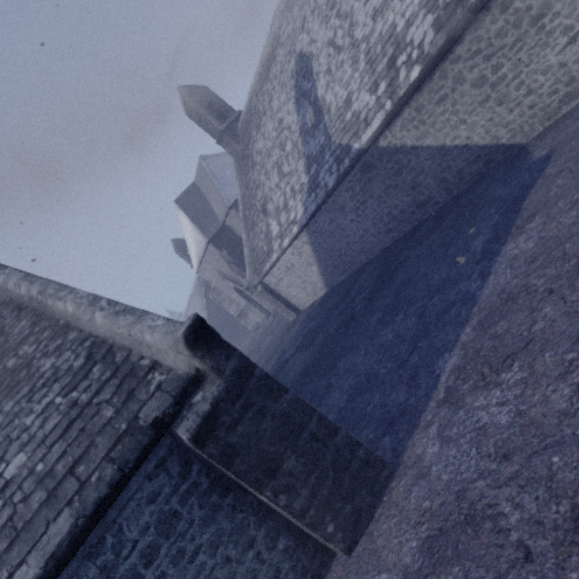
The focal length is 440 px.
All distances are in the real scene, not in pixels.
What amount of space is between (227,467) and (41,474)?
232cm

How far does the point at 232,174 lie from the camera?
33755 mm

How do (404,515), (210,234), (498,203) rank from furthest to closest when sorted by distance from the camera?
(210,234) → (498,203) → (404,515)

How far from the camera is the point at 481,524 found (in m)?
3.82

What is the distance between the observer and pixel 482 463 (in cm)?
436

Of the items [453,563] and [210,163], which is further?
[210,163]

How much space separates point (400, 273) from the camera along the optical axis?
39.7 feet

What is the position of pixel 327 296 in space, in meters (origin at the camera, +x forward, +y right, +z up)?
(19.91, 1.73, -0.40)

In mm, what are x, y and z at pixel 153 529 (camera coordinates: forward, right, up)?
(4814, -1572, -2789)

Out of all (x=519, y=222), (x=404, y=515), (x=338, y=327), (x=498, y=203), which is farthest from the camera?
(x=338, y=327)

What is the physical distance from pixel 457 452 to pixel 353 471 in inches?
52.8

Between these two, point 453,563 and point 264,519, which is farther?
point 264,519

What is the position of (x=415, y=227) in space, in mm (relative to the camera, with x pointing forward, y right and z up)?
(14260, 4005, 1885)

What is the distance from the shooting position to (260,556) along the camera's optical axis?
5074mm

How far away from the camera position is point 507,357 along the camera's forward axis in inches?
208

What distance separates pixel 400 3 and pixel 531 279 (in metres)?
8.44

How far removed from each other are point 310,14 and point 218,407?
15.7m

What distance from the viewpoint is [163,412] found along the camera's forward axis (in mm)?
5063

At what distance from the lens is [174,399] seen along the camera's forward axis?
16.9ft

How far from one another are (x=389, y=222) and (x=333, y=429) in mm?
10738

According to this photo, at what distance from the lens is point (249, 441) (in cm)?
511

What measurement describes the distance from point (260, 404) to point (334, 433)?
3.44 ft

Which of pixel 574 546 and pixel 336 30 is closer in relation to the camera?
pixel 574 546
